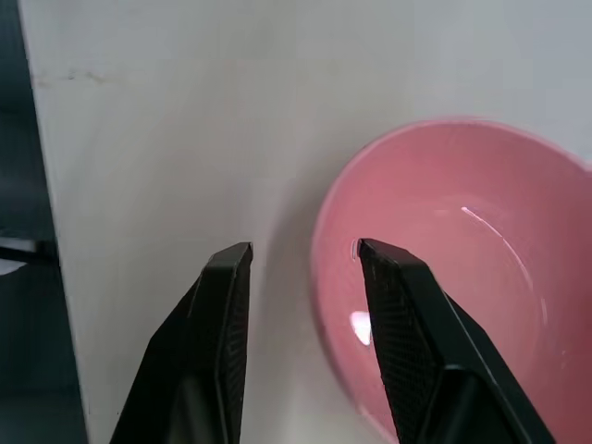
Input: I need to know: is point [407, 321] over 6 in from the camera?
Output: No.
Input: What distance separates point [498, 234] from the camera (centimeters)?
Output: 17.3
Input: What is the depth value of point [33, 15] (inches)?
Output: 8.4
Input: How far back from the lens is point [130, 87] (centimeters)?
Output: 20.1
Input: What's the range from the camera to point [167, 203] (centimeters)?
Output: 17.6
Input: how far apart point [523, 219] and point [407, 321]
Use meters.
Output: 0.135
